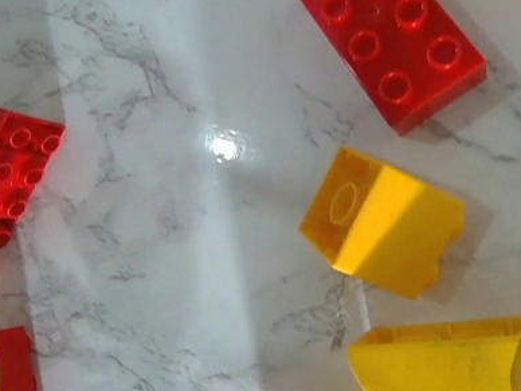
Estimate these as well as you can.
- the yellow brick at (x=382, y=221) lateral displacement (m): right 0.03
- camera range to the yellow brick at (x=382, y=221) (m): 0.14
